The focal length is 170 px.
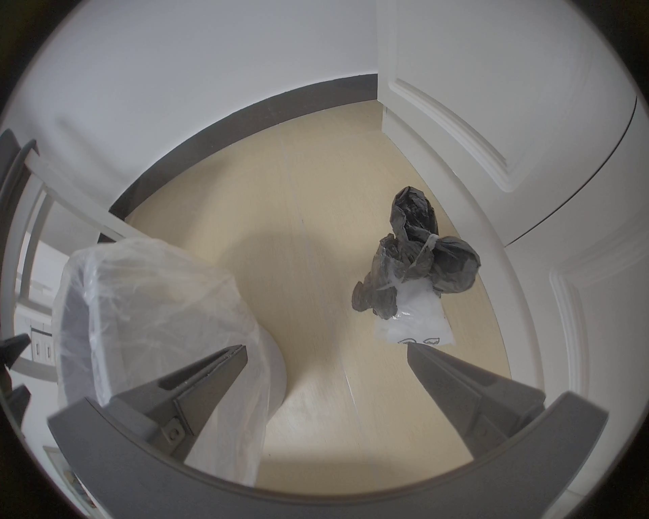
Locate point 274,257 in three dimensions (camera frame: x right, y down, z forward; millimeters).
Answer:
(-88, -5, 307)

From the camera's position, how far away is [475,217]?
0.674ft

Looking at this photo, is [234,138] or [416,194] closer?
[416,194]

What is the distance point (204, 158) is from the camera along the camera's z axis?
1.598 feet

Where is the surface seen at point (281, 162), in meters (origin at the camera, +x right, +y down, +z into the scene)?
(-0.107, -0.244, 0.397)

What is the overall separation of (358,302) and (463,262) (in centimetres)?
12.4

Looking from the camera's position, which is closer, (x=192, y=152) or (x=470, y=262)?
(x=470, y=262)

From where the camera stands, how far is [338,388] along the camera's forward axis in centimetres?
21.8

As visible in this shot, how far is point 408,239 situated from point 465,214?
0.201 m

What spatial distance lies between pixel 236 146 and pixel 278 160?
21.9cm

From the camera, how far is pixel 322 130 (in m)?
0.422

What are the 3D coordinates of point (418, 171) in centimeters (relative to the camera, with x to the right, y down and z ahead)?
(20.0, -18.7, 31.7)

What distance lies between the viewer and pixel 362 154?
36.4 centimetres

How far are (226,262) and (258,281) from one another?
3.48 inches

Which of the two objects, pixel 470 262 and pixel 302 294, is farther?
pixel 302 294

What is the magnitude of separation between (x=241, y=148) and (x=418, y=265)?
592mm

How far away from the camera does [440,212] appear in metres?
0.286

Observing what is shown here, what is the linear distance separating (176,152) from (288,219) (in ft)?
1.722

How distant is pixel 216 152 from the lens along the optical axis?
0.487 m

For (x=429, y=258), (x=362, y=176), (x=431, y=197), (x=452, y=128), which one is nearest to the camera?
(x=429, y=258)

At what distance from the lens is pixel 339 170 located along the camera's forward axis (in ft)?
1.166

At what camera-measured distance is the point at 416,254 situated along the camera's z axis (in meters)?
0.121

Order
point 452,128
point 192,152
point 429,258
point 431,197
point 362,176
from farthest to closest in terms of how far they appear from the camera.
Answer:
point 192,152 > point 362,176 > point 431,197 > point 452,128 > point 429,258
